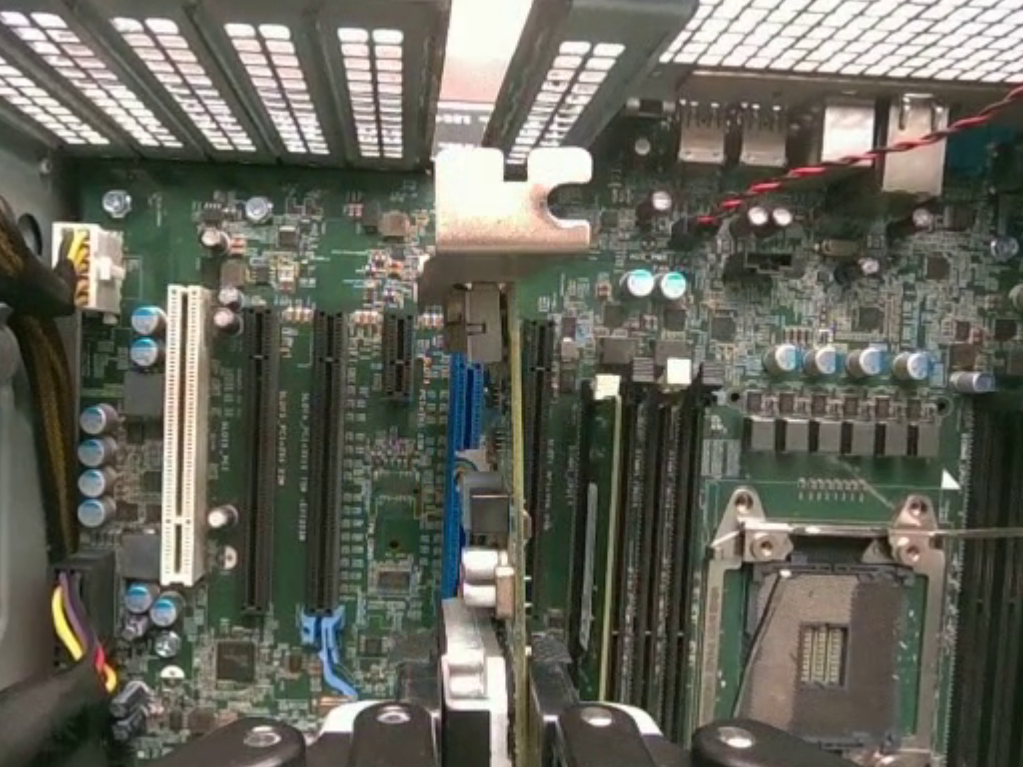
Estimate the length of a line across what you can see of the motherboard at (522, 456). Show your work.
Physical span ≈ 27.1 cm
Endpoints: (87, 440), (969, 473)
Span in the image = sqrt((969 - 87)^2 + (473 - 440)^2) = 883 px
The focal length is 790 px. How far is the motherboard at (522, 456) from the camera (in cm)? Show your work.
Distance = focal length * physical span / span in the image = 790 * 27.1 / 883 = 24.2 cm
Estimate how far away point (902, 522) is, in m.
0.24
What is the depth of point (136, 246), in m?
0.23
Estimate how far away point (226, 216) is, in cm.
23.3
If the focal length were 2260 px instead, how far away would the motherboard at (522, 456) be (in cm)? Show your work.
Distance = focal length * physical span / span in the image = 2260 * 27.1 / 883 = 69.4 cm
